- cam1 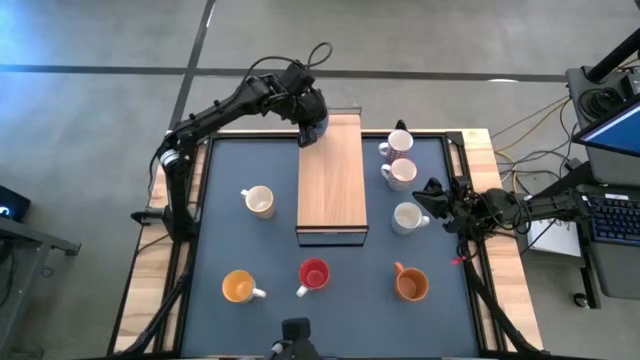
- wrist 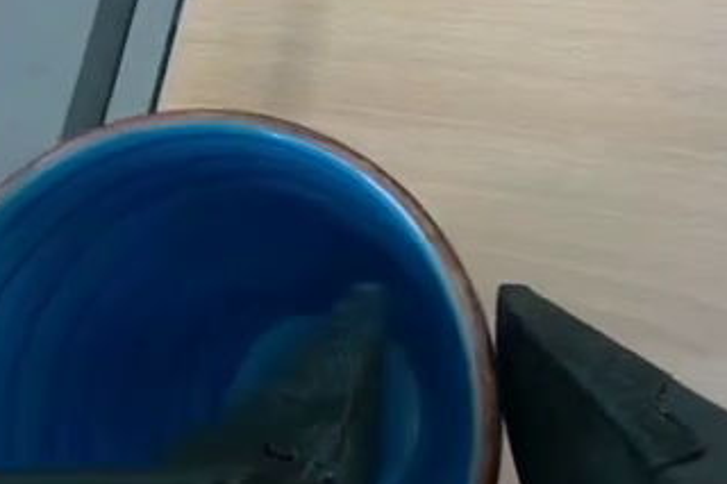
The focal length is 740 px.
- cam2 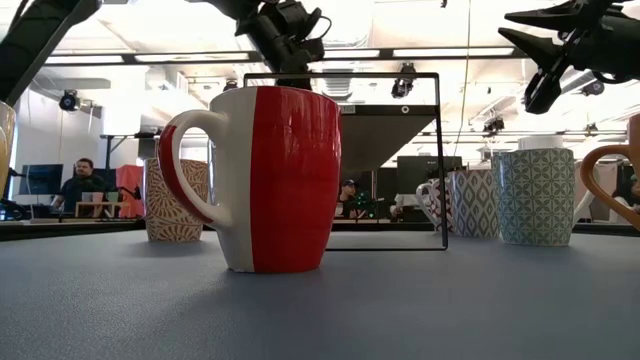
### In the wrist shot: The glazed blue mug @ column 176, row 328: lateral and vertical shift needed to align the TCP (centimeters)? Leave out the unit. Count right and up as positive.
[-4.7, -1.5]

